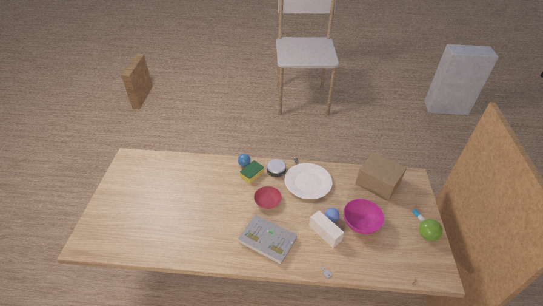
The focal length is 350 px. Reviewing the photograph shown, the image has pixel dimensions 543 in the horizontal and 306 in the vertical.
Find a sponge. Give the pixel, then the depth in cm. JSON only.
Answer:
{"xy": [251, 172], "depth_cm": 148.3}

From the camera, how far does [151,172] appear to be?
1.520 metres

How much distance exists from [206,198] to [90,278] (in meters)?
0.899

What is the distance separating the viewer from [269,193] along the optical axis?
1.440 meters

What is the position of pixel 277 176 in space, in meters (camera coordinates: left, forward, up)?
(-0.025, 1.503, -0.103)

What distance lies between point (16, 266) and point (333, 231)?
170.8cm

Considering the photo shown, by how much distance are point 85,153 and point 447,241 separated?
2.291 m

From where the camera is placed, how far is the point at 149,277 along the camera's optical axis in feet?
5.947

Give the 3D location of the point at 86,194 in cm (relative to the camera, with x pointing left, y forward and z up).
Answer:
(115.9, 218.9, -26.1)

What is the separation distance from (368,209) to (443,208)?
497 mm

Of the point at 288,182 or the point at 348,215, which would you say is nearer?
the point at 348,215

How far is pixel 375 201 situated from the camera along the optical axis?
56.15 inches

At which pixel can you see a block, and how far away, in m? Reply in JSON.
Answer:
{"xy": [326, 229], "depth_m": 1.261}

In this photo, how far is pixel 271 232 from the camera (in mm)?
1286

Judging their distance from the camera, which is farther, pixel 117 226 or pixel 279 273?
pixel 117 226

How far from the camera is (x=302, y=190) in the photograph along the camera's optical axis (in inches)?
57.34

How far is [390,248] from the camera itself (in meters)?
1.273

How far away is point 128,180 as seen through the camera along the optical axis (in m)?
1.486

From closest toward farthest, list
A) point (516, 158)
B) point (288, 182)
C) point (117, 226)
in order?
point (516, 158)
point (117, 226)
point (288, 182)
